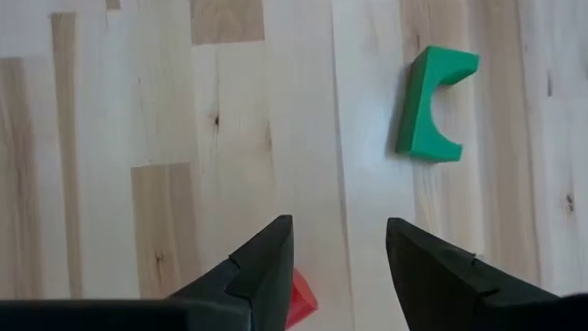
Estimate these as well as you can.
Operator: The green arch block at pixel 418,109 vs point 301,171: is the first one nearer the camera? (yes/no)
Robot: Yes.
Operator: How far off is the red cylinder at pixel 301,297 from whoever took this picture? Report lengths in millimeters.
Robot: Roughly 182 millimeters.
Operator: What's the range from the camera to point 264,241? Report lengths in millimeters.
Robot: Roughly 85 millimeters.
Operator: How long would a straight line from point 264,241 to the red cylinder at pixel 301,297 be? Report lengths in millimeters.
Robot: Roughly 112 millimeters.
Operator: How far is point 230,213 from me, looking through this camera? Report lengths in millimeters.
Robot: Roughly 211 millimeters.
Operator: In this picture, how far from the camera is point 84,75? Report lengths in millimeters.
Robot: Roughly 217 millimeters.
